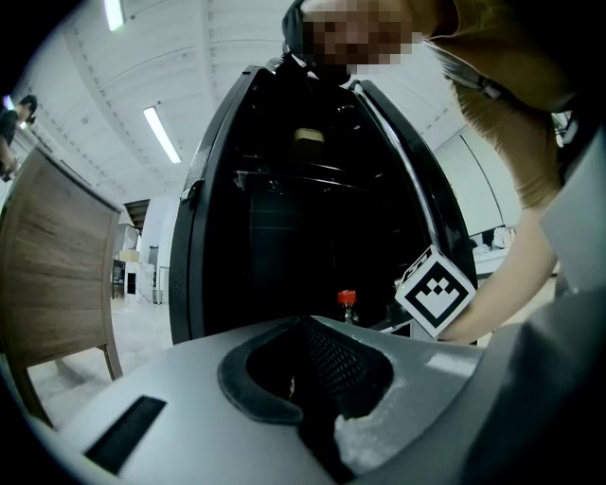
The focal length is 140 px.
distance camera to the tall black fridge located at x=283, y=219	44.7 cm
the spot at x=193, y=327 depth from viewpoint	9.1 cm
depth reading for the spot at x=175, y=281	9.8 cm
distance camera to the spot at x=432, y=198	20.7 cm
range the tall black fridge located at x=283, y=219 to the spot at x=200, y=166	32.2 cm
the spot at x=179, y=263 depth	10.3 cm
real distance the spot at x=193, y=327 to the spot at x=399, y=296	20.1 cm
